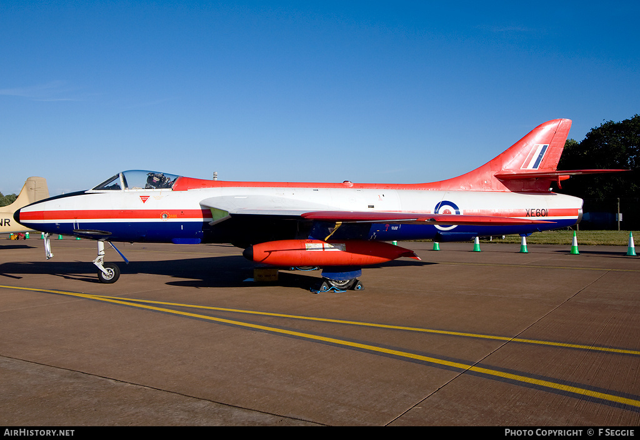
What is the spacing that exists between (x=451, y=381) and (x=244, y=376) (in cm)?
210

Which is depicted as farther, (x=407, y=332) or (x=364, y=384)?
(x=407, y=332)

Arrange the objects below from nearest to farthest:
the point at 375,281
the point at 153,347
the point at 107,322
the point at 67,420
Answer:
1. the point at 67,420
2. the point at 153,347
3. the point at 107,322
4. the point at 375,281

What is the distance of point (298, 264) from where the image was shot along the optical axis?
30.6 feet

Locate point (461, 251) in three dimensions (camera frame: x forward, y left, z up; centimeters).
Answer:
(1978, -637, -143)

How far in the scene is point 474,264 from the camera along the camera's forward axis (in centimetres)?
1462

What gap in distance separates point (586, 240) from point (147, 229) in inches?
920

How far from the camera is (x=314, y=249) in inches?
369

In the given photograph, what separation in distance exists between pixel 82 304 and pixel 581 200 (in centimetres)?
1318

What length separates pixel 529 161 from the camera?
1276 centimetres

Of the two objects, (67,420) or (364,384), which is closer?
(67,420)

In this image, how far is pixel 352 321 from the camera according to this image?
691 cm

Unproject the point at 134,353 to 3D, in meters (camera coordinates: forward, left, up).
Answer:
(5.33, 2.25, -1.62)

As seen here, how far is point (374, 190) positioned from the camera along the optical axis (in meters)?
11.8

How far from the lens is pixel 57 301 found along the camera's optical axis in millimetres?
8633

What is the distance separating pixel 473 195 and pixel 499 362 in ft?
26.3

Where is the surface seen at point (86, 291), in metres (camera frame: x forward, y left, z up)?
(9.80, 5.20, -1.60)

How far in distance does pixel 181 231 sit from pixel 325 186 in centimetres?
385

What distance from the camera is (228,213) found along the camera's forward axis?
10141 millimetres

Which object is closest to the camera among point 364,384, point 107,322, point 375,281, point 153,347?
point 364,384

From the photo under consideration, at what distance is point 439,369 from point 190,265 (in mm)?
11796

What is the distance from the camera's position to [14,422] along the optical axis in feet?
11.5

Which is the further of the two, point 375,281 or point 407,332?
point 375,281
